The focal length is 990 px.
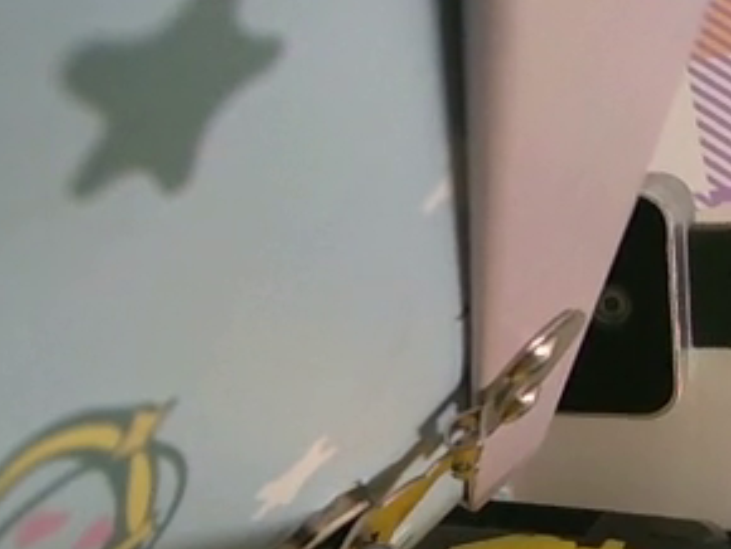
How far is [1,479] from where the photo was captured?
5.4 cm

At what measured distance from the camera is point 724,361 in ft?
0.605

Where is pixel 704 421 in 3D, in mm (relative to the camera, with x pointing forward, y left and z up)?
(186, -64, -28)

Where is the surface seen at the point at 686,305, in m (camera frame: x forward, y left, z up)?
(0.181, -0.059, -0.006)

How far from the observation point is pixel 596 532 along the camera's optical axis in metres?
0.167

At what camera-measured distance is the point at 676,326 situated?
6.99 inches

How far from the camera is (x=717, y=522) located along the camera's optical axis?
0.617ft

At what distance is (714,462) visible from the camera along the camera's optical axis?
0.186 metres

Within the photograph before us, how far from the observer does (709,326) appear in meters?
0.181

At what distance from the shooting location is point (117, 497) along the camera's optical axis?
6.3 cm

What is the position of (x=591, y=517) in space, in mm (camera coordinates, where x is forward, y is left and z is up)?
(179, -42, -45)

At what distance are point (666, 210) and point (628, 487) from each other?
56 mm

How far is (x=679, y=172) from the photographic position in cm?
65.6
